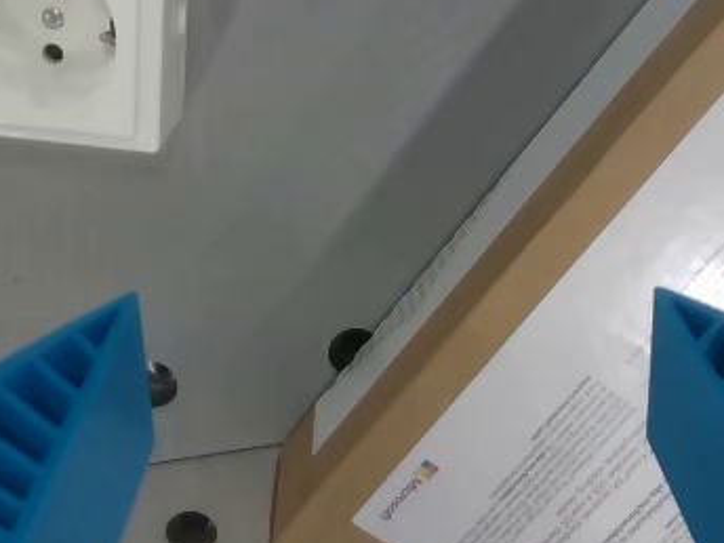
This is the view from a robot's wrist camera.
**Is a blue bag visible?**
nope

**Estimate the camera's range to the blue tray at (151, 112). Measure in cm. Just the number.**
blue tray not found

**Where in the image can you see the white socket?**
(51, 9)

**Point to the cardboard box, then give the depth in cm.**
(609, 409), 36.2 centimetres

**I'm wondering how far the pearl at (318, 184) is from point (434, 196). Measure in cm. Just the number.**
pearl not found

